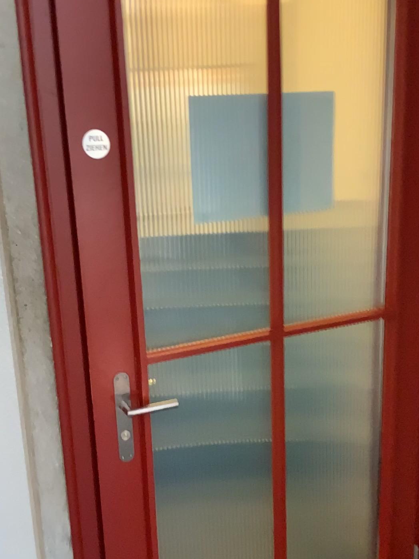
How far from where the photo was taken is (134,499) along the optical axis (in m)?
1.56

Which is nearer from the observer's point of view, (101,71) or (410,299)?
(101,71)

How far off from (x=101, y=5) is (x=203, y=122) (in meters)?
0.35

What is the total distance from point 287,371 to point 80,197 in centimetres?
75

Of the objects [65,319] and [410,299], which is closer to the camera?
[65,319]

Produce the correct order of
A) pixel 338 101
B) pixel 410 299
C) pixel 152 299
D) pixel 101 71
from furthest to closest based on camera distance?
pixel 410 299
pixel 338 101
pixel 152 299
pixel 101 71

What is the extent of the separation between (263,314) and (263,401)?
240 mm

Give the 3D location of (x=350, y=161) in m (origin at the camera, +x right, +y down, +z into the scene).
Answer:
(0.38, -0.32, 1.75)

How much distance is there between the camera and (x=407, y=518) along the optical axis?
2.06 m

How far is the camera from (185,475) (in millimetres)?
1677

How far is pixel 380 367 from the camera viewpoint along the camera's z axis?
1.90 m

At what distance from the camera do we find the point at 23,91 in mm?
1219

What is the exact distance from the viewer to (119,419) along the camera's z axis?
1.52 meters

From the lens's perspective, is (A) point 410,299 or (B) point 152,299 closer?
(B) point 152,299

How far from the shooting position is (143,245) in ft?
4.99

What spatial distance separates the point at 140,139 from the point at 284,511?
1122 mm

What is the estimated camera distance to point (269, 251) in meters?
1.60

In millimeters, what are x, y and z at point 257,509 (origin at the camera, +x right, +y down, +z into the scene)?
(137, 652, 1789)

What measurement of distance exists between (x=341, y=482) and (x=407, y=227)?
30.9 inches

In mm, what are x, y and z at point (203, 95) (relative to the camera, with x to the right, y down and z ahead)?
(-14, -433, 1512)

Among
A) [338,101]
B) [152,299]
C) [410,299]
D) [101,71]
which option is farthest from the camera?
[410,299]

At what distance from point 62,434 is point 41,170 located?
1.94 feet

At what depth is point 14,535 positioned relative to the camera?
139cm
